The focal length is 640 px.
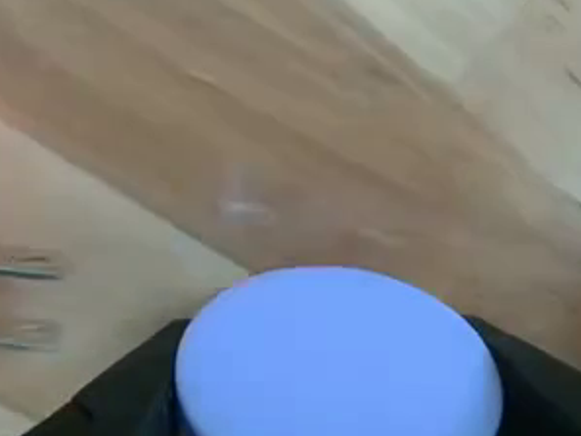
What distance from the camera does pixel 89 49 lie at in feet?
0.29

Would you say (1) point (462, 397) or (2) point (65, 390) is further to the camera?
(2) point (65, 390)

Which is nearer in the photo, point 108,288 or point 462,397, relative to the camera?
point 462,397

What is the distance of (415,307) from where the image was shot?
0.301ft

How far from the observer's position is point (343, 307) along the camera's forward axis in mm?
91

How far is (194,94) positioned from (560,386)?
63 millimetres

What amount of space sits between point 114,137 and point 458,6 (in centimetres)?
5.4

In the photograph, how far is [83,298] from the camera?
108mm

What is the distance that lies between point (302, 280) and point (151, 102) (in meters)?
0.04

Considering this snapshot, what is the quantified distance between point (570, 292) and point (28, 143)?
97mm

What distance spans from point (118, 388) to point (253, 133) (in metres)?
0.04

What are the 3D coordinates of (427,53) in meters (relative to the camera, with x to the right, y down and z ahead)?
(0.020, -0.024, 0.093)

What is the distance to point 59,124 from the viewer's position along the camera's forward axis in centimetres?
9.3

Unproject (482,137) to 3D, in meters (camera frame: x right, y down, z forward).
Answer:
(0.030, -0.013, 0.101)

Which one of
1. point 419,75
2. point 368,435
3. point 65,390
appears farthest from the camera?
point 65,390

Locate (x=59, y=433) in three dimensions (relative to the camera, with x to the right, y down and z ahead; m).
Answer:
(-0.024, 0.023, 0.065)

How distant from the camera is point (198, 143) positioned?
0.318ft

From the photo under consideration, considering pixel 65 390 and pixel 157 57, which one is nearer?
pixel 157 57

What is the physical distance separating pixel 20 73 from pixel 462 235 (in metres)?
0.07

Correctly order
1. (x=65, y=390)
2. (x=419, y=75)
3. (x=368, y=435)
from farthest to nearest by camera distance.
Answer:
1. (x=65, y=390)
2. (x=419, y=75)
3. (x=368, y=435)

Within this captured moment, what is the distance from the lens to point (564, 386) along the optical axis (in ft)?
0.26

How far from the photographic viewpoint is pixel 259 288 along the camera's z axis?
0.09 meters

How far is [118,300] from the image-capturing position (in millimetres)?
109
